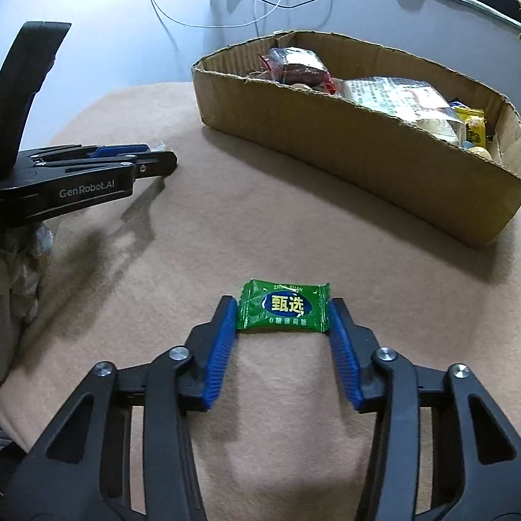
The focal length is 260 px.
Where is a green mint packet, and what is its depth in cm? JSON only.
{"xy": [267, 304], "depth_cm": 12.0}
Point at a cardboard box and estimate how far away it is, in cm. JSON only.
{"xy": [469, 195], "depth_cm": 11.2}
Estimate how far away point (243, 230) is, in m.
0.154
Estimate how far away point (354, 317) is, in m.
0.121
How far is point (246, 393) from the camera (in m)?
0.101
